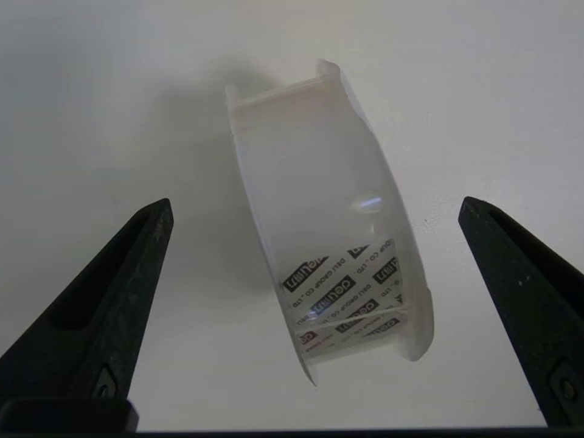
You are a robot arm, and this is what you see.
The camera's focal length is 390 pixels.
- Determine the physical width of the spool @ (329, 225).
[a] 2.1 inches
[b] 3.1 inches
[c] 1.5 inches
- c
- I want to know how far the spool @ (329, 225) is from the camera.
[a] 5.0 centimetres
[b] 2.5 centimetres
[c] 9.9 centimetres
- c
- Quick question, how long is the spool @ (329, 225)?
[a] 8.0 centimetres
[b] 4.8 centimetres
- a
